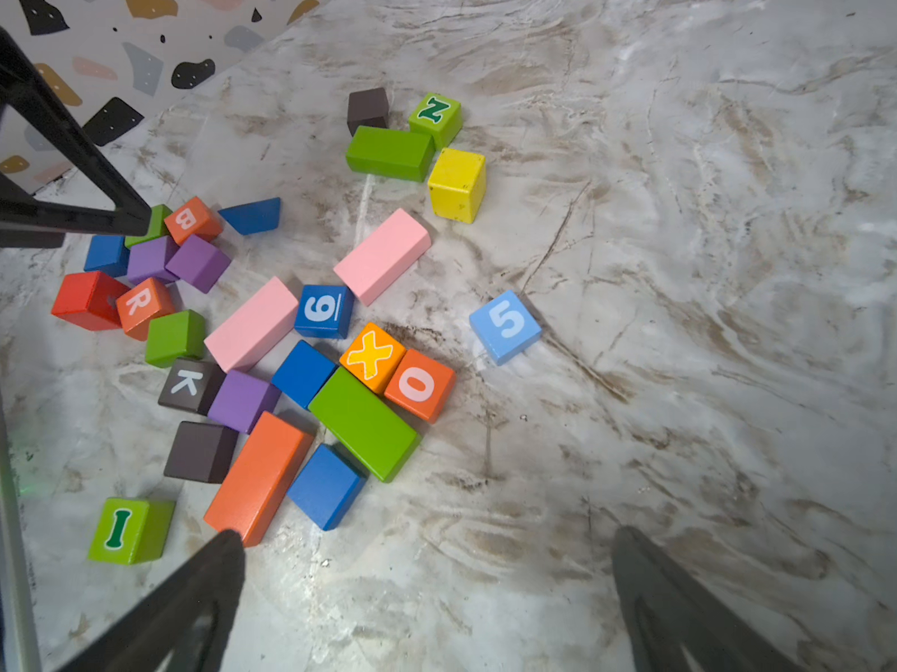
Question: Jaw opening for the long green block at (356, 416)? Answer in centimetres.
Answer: 3 centimeters

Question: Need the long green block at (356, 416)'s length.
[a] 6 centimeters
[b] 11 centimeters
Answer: a

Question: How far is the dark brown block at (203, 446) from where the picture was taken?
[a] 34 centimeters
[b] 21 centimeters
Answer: b

